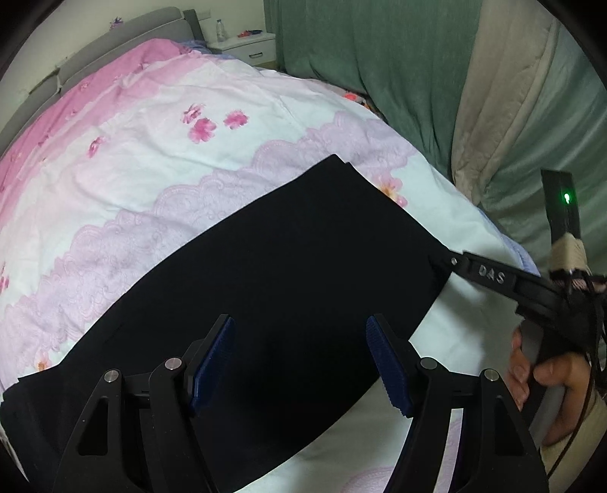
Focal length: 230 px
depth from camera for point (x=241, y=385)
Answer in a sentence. Relative to the camera, point (x=241, y=385) sits at a depth of 16.9 centimetres.
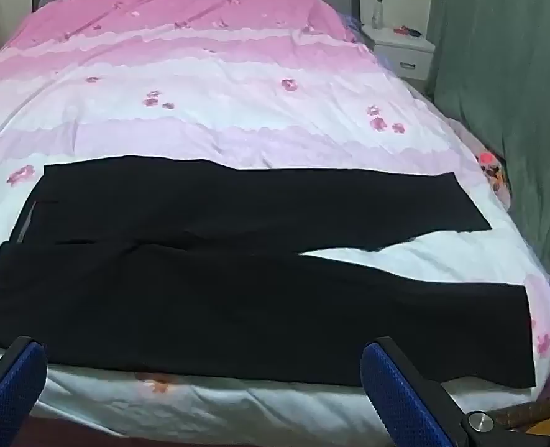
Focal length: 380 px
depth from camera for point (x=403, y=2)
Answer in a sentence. Relative to the camera, point (x=403, y=2) sits at a depth of 220.7 centimetres.
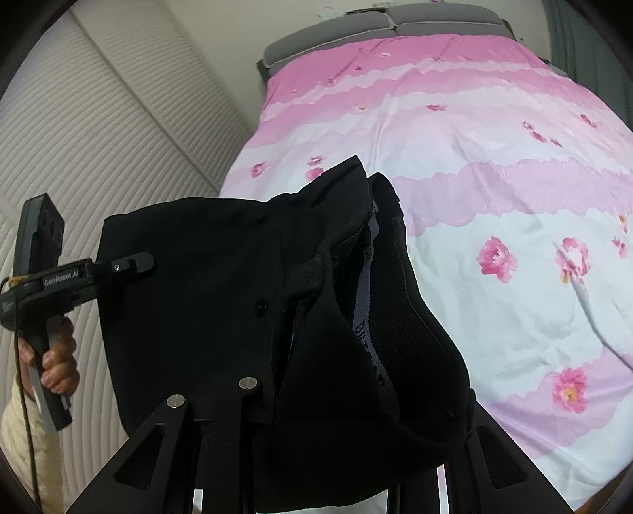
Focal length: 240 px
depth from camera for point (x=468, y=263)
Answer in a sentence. Relative to the camera, point (x=468, y=263) sits at a depth of 32.2 centimetres.
